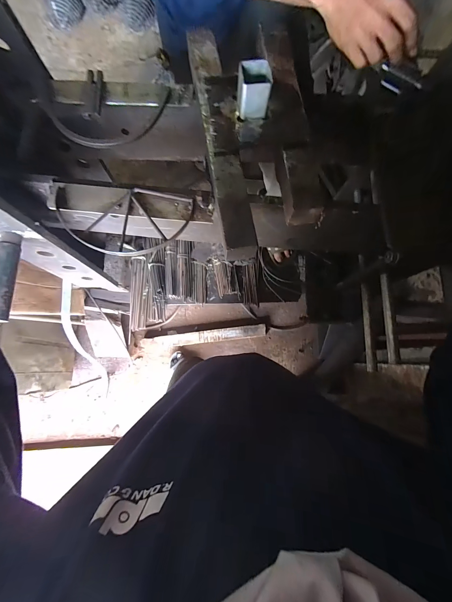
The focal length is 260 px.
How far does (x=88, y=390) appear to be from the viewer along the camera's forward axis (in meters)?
1.29

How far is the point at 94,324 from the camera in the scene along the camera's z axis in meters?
1.13

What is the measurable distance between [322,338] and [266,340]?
0.27m

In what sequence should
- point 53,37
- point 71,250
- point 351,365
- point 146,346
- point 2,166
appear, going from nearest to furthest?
point 2,166, point 71,250, point 351,365, point 146,346, point 53,37

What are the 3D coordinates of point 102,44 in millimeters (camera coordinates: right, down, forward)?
(-787, -1641, 1685)

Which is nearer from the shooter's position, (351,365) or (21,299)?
(21,299)

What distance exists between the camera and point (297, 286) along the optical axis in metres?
1.03

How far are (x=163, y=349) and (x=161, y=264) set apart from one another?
0.51 m

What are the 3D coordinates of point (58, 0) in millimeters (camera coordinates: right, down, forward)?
(-995, -1789, 1572)

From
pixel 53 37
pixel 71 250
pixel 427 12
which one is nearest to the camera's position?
pixel 71 250

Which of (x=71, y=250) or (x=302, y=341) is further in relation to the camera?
(x=302, y=341)

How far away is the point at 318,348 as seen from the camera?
1287mm

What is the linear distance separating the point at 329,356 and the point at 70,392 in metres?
1.25

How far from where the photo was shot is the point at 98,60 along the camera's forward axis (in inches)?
64.81

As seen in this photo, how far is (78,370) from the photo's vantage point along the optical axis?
1.30 m

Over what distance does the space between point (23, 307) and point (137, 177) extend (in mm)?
1014

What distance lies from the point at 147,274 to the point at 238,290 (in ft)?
1.13

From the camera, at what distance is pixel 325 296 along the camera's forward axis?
40.69 inches

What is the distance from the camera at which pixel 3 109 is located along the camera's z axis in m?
0.48

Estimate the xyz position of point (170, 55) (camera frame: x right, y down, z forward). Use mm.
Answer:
(-154, -687, 738)

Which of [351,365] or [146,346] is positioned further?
[146,346]

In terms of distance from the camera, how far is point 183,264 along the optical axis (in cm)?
100.7

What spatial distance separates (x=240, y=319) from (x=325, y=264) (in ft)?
1.78
